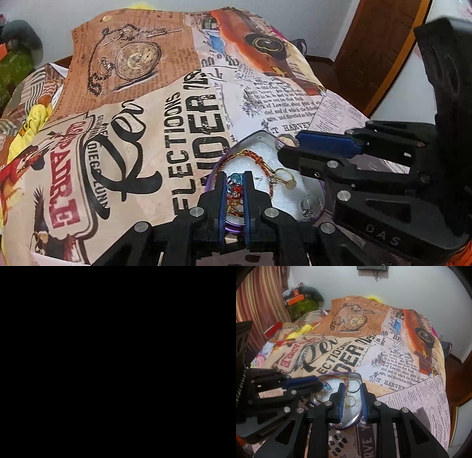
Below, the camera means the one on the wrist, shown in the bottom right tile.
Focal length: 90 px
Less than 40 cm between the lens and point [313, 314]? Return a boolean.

False

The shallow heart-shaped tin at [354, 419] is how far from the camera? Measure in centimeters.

About 10.9 cm.

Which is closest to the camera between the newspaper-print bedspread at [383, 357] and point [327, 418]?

Point [327, 418].

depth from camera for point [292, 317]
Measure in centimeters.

About 129.1 cm.

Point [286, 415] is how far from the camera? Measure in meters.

About 0.060 m.

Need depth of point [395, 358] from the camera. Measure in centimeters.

About 21.2 cm.

